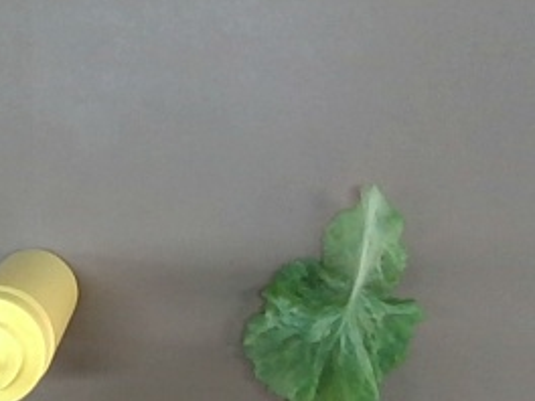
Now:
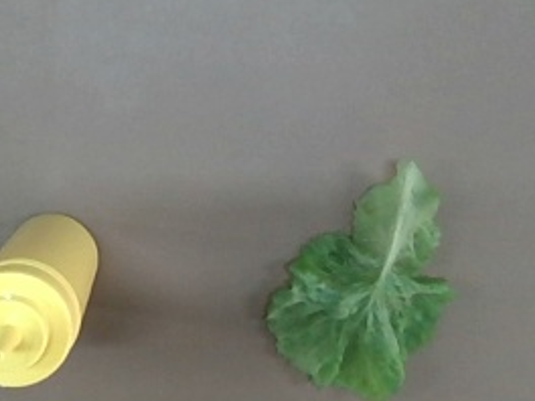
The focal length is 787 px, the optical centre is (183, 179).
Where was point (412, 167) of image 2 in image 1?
[374, 190]
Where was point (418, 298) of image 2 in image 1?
[389, 319]
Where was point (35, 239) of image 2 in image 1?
[14, 271]
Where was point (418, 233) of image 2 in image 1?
[385, 256]
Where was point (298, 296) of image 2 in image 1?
[272, 321]
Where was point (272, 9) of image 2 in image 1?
[235, 47]
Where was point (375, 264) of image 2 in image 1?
[345, 287]
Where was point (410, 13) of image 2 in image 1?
[366, 46]
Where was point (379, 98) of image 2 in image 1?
[341, 127]
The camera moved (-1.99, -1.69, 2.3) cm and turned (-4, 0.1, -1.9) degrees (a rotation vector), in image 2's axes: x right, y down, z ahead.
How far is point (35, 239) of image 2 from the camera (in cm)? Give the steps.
In image 1: (14, 271)
Lens distortion: small
Corrected for the turn = (14, 271) rotated by (4, -0.1, 1.9) degrees = (11, 210)
Parallax in y = 210 - 239 = -29 px
Pixels from centre = 210 - 179 = 31 px
Depth = (focal length * move down - pixels from centre * move ahead) / parallax = (787 * (-1.69) - 31 * 2.3) / (-29) = (-1330.03 - 71.3) / (-29) = -1401.33 / (-29) = 48.3 cm
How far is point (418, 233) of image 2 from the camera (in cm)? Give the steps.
In image 1: (385, 256)
Lens distortion: small
Corrected for the turn = (385, 256) rotated by (4, -0.1, 1.9) degrees = (381, 207)
Parallax in x = 381 - 418 = -37 px
Pixels from centre = 381 - 183 = 198 px
Depth = (focal length * move right - pixels from centre * move ahead) / parallax = (787 * (-1.99) - 198 * 2.3) / (-37) = (-1566.13 - 455.4) / (-37) = -2021.53 / (-37) = 54.6 cm
